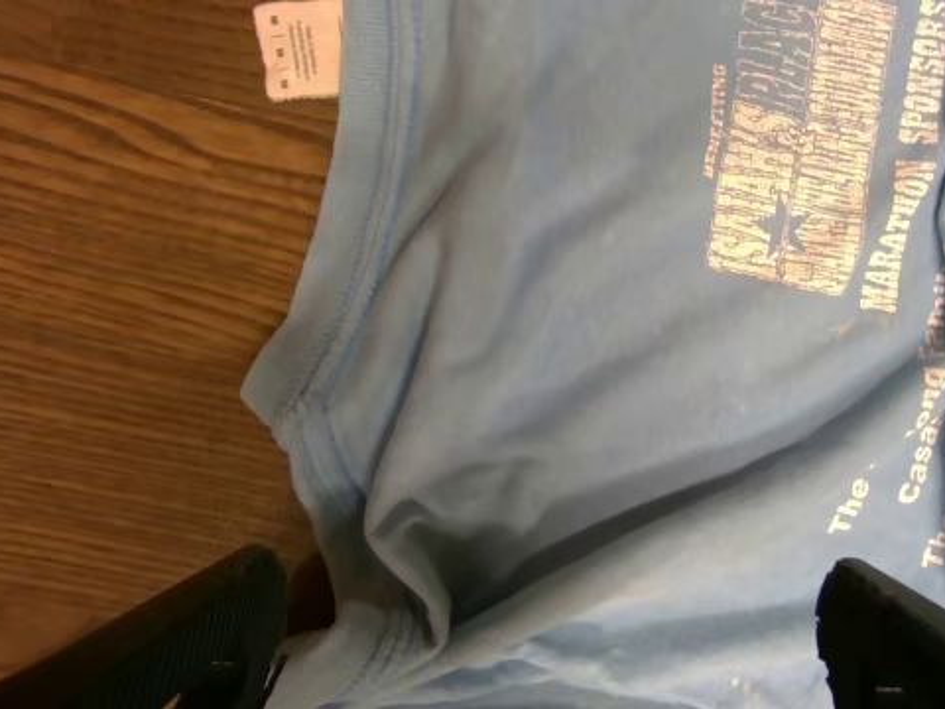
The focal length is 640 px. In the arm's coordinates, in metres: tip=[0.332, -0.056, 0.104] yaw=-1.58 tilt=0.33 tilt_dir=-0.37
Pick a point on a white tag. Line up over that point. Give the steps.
White tag: at (308, 77)
Going straight down, the gripper lands at: (512, 411)
Offset right in the image ≈ -0.058 m
Offset up in the image ≈ 0.099 m
Image right, in the arm's axes = (cos(yaw), sin(yaw)) = (cos(-1.58), sin(-1.58)) = (-0.009, -1.000)
Image up, in the arm's axes = (-sin(yaw), cos(yaw)) = (1.000, -0.009)
Move = offset right × image right + offset up × image up = -0.058 × (-0.009, -1.000) + 0.099 × (1.000, -0.009) = (0.100, 0.057) m
Goal = tip + move = (0.332, -0.056) + (0.100, 0.057) = (0.432, 0.001) m
Distance to move = √(0.100² + 0.057²) = 0.115 m
Already lined up (within 0.02 m)? 0.115 ≥ 0.02, so no
